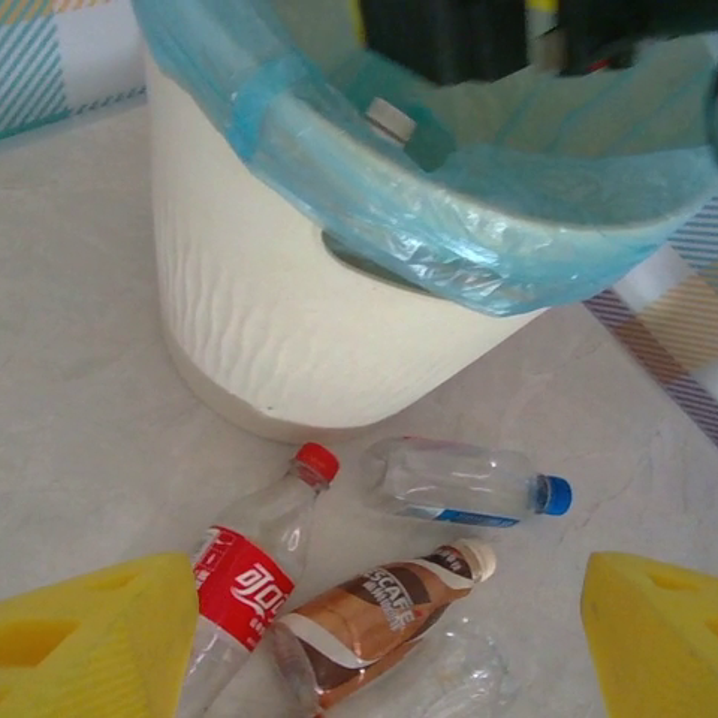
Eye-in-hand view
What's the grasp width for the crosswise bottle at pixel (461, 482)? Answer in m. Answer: Approx. 0.057m
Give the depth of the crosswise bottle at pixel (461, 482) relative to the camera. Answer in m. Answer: Approx. 0.421m
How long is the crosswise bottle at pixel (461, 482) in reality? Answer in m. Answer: Approx. 0.166m
